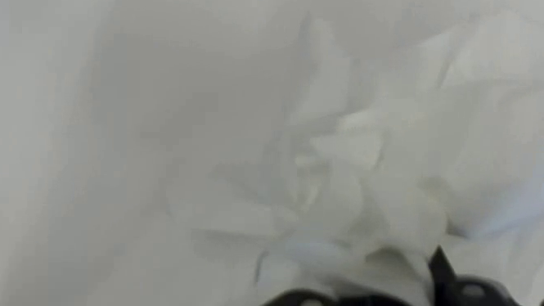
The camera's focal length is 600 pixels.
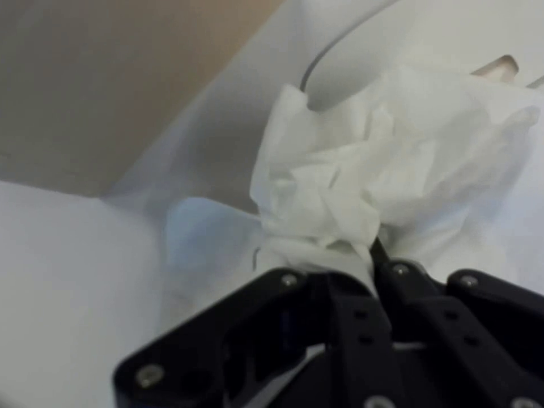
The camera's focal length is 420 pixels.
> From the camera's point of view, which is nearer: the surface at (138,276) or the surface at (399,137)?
the surface at (399,137)
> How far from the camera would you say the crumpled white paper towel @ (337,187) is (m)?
0.142 m
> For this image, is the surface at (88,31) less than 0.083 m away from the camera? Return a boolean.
false
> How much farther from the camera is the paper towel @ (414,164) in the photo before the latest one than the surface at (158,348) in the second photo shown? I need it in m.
0.053 m
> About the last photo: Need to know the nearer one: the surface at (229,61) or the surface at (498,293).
the surface at (498,293)
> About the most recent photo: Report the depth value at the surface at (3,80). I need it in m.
0.103 m
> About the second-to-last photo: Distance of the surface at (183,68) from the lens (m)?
0.208 m
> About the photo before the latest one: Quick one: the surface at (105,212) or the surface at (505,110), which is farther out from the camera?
the surface at (105,212)
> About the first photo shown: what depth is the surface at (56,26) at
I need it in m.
0.204 m
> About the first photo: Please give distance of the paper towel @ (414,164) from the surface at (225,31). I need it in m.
0.091 m
